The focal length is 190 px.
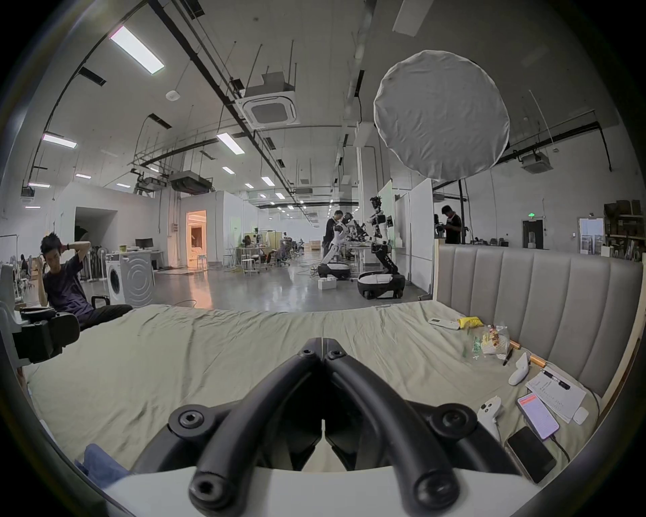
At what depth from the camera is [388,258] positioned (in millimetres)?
2771

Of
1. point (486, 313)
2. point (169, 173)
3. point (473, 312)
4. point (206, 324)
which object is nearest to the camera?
point (486, 313)

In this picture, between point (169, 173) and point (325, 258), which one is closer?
point (325, 258)

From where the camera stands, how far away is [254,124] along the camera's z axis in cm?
300.2

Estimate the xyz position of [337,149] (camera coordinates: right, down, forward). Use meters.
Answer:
(0.546, -4.212, 6.568)

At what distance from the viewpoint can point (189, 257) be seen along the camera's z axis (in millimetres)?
6328

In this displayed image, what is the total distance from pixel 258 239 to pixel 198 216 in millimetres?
2832

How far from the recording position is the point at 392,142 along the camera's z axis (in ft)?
3.400

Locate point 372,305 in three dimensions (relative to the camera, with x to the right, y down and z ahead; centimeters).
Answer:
(66.9, 62.8, 249.7)

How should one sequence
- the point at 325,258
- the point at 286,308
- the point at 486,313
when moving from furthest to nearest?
the point at 325,258 → the point at 286,308 → the point at 486,313

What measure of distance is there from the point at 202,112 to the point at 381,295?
5979 mm

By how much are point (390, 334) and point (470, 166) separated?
3.536ft

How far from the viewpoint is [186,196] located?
248.23 inches

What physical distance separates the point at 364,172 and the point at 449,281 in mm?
5757

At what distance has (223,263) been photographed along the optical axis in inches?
253.37

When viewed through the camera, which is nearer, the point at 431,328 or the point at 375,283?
the point at 431,328

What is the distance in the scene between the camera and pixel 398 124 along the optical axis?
918 millimetres

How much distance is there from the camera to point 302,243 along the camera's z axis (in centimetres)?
714.4

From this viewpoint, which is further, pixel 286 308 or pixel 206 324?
pixel 286 308

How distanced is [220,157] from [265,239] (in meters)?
3.771

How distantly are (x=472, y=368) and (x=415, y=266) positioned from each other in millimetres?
3012

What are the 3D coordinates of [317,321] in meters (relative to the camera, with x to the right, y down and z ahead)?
(-0.027, 0.301, 0.882)

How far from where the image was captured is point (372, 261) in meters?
4.985
